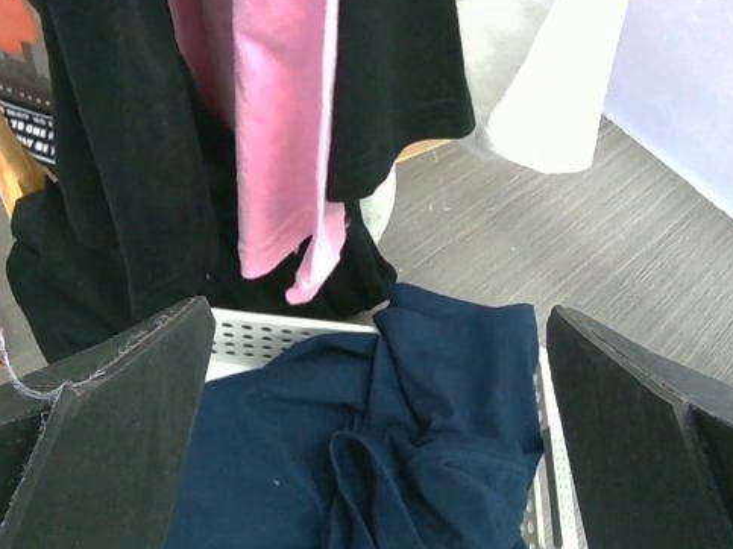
At what distance from the camera does the spot at (630, 40) appear?
a: 6.4 inches
b: 28.8 inches
c: 60.9 inches
d: 13.6 inches
b
The spot at (480, 337) vs the spot at (633, 14): is the first one farther from the camera?
a: Yes
b: No
b
How far away from the viewer does the spot at (636, 398) sit?
a: 7.9 inches
b: 34.7 inches
c: 16.6 inches
d: 3.8 inches
d
How far off is the spot at (633, 14) from the spot at (636, 398)?
a: 29.9 inches
b: 14.1 inches
c: 135.6 inches
d: 63.7 inches
a
Going by depth from the camera, is the spot at (632, 207) the nearer one relative to the spot at (457, 398)?
a: Yes
b: No
b
How far off is the spot at (363, 455) from whoever took this picture?
a: 26.9 inches
b: 15.2 inches
c: 83.8 inches
d: 47.5 inches
b
How far would I have to move to get from the spot at (363, 455) to the spot at (630, 40) in a straight line?
a: 25.1 inches
b: 69.2 inches
c: 41.6 inches
a
